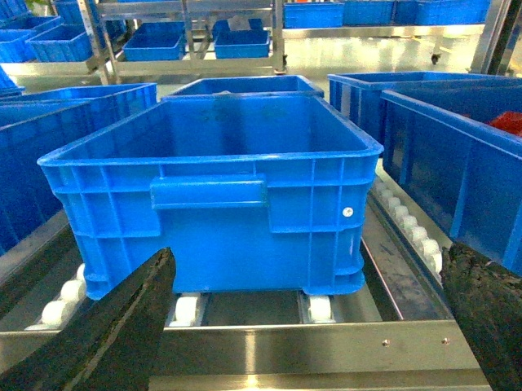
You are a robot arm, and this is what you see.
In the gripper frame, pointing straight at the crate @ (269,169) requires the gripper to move down.
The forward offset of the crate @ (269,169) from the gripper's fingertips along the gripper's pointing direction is 18.9cm.
